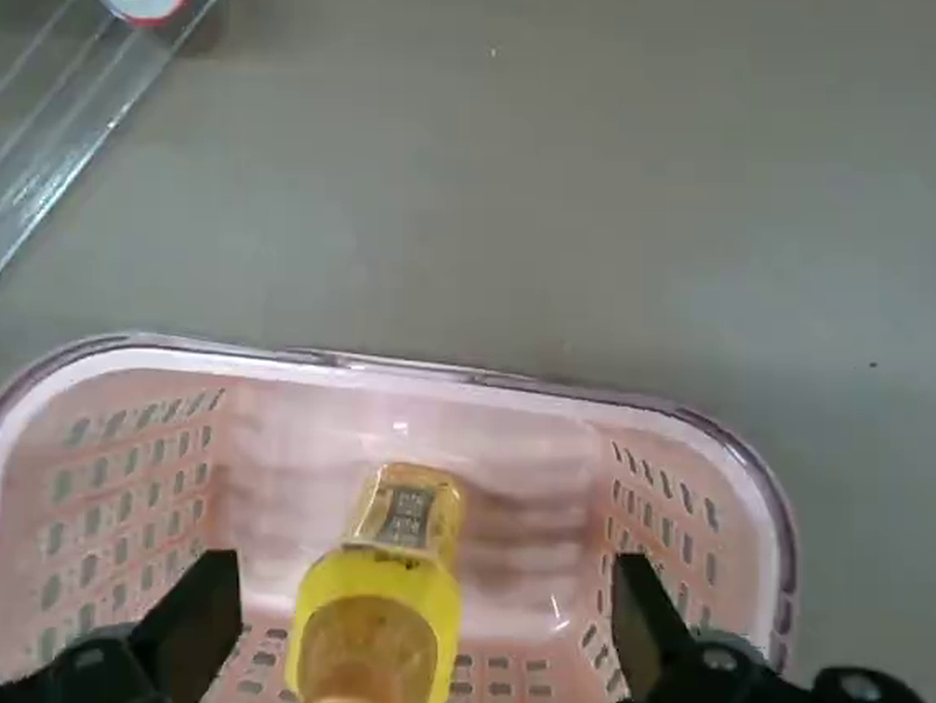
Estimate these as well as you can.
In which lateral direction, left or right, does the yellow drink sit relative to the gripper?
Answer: Left.
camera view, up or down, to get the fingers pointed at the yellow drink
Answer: Down.
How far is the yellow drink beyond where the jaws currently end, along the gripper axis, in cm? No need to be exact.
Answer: 6 centimetres.
